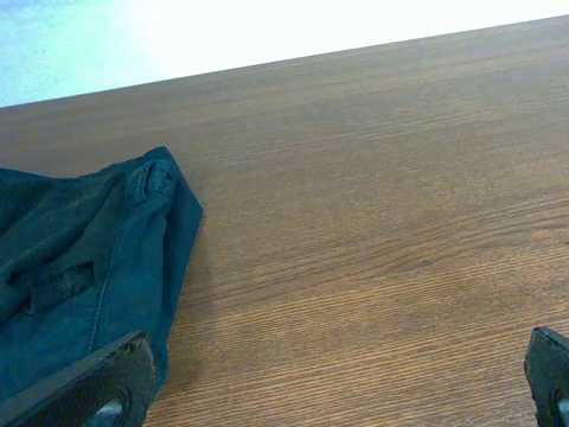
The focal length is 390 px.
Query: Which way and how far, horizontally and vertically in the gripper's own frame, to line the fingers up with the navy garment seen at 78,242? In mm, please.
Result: Go 174 mm to the left and 55 mm down.
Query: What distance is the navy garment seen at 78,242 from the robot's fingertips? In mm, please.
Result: Estimated at 234 mm.
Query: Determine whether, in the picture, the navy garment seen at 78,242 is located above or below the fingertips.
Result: The navy garment seen at 78,242 appears above the fingertips in the picture.
